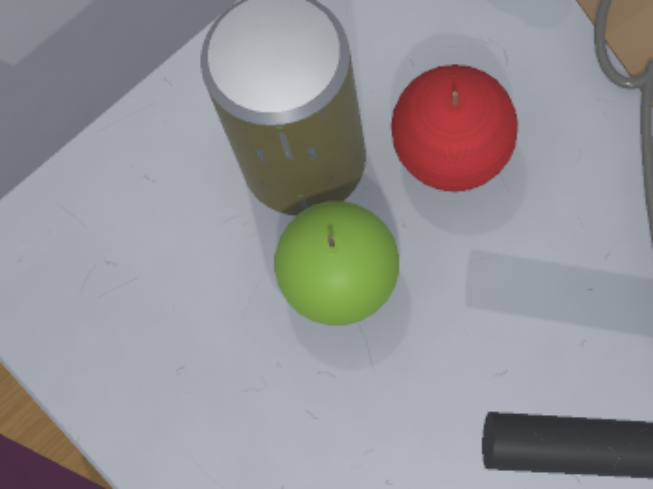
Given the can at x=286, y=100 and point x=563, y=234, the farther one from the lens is point x=563, y=234.
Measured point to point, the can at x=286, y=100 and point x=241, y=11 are 0.05 meters apart.
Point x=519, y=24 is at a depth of 0.67 meters.
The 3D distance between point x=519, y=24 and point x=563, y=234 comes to 0.12 meters.
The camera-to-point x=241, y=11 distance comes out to 0.55 meters.
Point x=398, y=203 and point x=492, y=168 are 0.06 meters apart.
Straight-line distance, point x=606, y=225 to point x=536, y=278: 0.05 meters.
